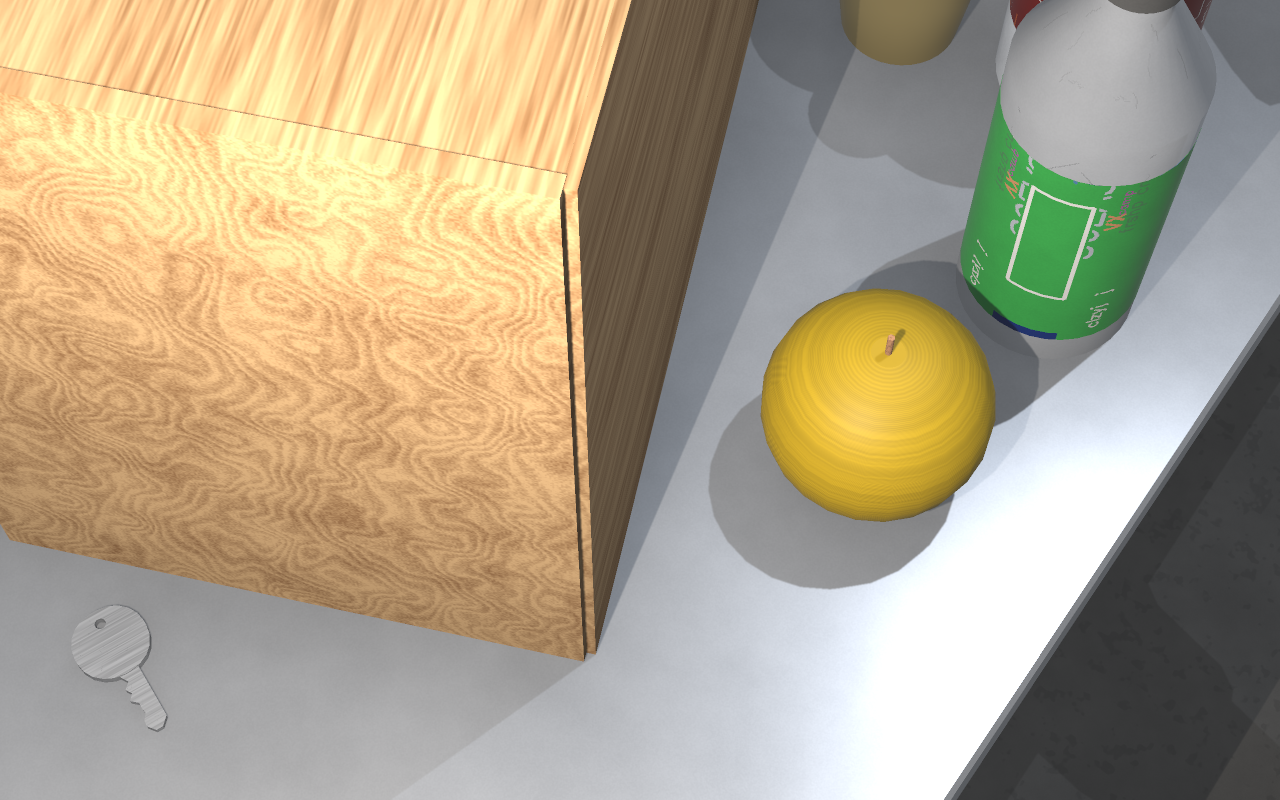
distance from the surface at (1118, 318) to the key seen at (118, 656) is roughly thirty-nine centimetres
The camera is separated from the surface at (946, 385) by seventy-seven centimetres.
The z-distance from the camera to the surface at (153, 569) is eighty-one centimetres.
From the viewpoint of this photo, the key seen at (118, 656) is eighty centimetres away.
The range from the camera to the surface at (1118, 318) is eighty-five centimetres.
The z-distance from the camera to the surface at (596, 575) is seventy-five centimetres.
